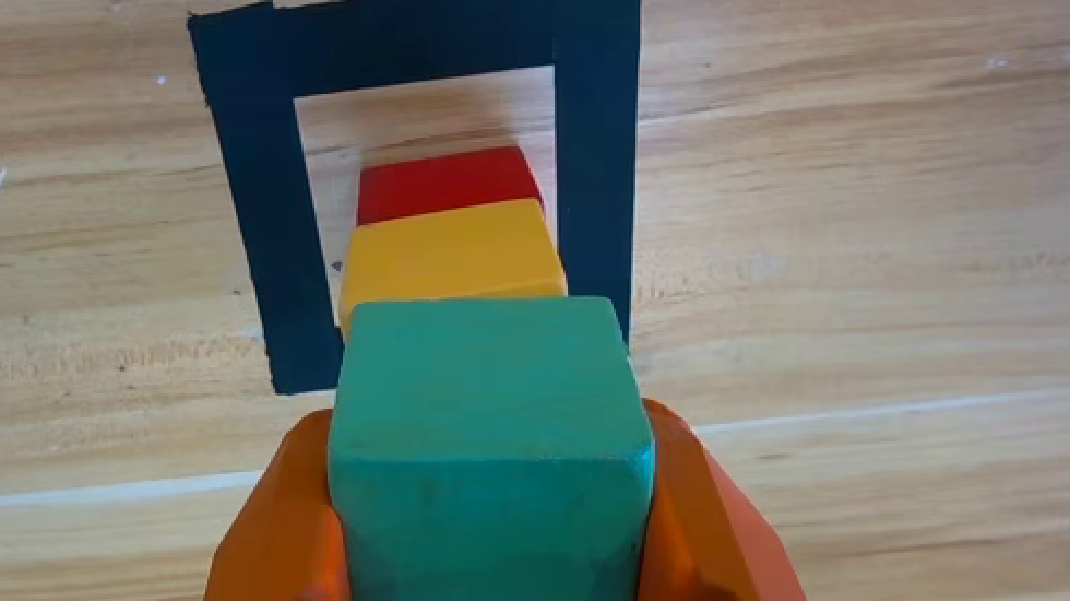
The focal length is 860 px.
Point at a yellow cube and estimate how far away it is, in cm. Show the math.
Pixel: (485, 250)
Edge pixels: (344, 282), (550, 243)
Apparent size = √((550 - 344)² + (282 - 243)²) = 210 px
Physical size ≈ 3.9 cm
Depth = focal length × physical size / apparent size = 860 × 3.9 / 210 = 16.0 cm
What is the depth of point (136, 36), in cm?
19.5
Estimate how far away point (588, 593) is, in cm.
11.8
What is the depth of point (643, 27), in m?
0.20
